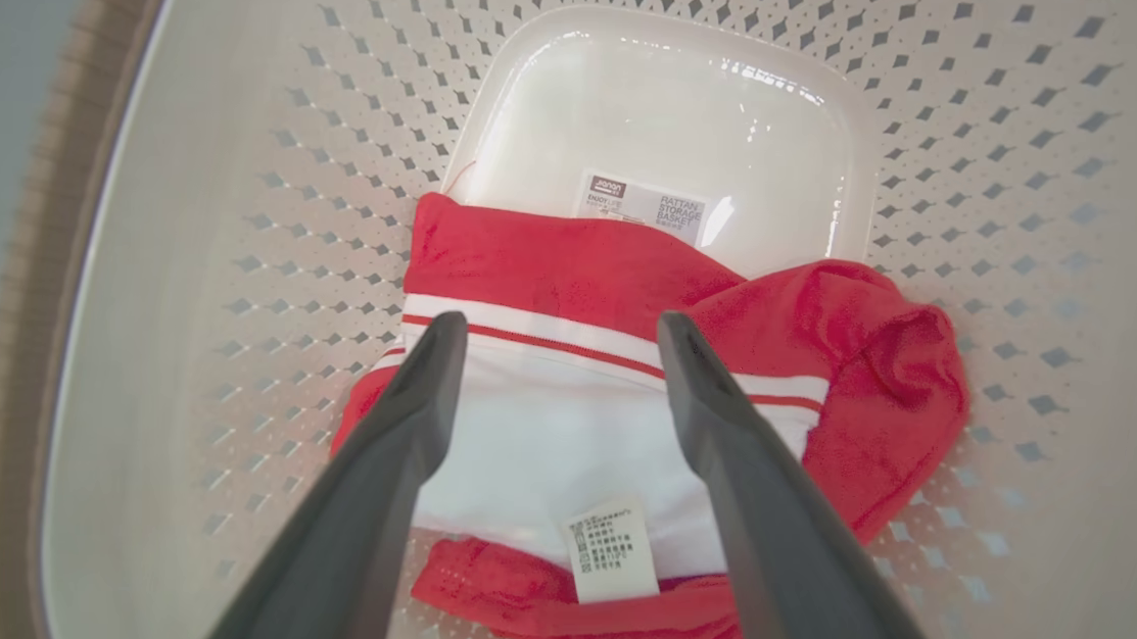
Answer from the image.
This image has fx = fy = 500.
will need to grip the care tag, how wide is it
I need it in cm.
About 2.6 cm, judging by the image.

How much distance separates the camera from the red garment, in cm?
17.0 cm.

